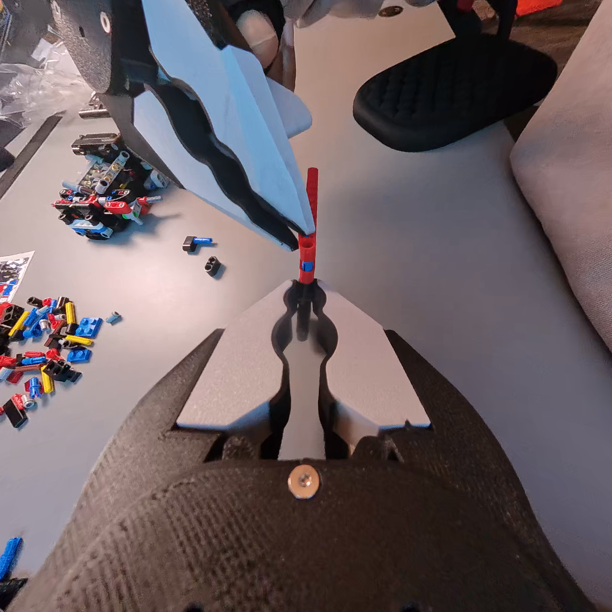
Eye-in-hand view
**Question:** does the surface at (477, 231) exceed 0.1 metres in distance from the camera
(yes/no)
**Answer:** yes

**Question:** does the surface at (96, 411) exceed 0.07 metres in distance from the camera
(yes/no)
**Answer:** yes

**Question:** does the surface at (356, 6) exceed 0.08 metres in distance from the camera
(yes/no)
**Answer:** yes

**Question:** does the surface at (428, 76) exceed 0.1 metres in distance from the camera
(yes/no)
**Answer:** yes

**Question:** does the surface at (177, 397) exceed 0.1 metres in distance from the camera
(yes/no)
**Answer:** no

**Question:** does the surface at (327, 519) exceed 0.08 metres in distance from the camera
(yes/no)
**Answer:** no

